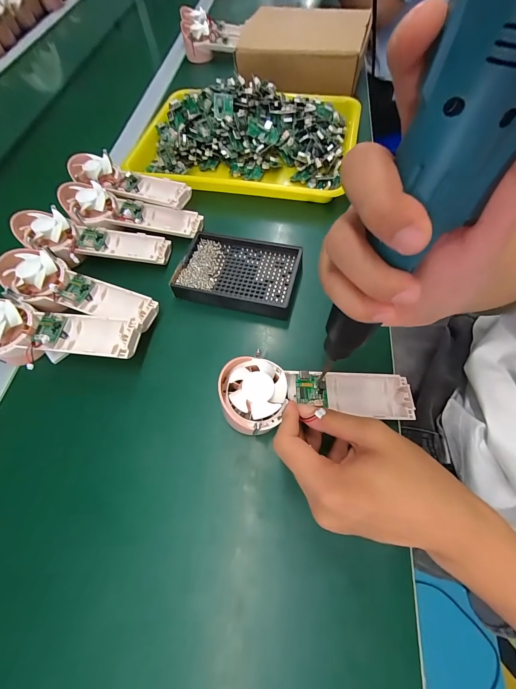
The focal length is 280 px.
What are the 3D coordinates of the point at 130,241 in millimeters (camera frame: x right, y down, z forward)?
(-163, -132, 359)

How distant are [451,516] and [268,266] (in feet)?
0.912

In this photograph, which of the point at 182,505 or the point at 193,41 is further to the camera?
the point at 193,41

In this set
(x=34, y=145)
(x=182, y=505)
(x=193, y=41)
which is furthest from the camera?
(x=34, y=145)

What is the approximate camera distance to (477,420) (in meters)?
0.294

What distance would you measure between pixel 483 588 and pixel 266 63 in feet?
2.360

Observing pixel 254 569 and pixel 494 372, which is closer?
pixel 254 569

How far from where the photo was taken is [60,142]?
643 mm

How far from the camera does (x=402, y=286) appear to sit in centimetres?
13.5

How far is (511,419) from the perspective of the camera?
0.926 ft

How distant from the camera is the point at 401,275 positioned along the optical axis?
135 millimetres

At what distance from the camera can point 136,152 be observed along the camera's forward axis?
18.16 inches

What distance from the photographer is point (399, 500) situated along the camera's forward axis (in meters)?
0.169

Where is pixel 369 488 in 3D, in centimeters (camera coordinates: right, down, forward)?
(6.8, 8.8, 17.2)

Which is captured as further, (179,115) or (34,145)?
(34,145)

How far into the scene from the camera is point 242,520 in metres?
0.239

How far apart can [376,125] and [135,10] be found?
35.10 inches

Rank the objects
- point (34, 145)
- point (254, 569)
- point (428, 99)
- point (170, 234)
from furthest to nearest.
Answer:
point (34, 145)
point (170, 234)
point (254, 569)
point (428, 99)

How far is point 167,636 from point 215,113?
1.959 ft

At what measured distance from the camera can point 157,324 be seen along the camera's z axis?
1.059 ft

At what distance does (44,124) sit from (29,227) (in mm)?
490

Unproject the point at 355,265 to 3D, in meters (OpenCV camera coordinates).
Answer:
(0.047, -0.038, 0.136)

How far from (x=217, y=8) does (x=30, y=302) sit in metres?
1.039
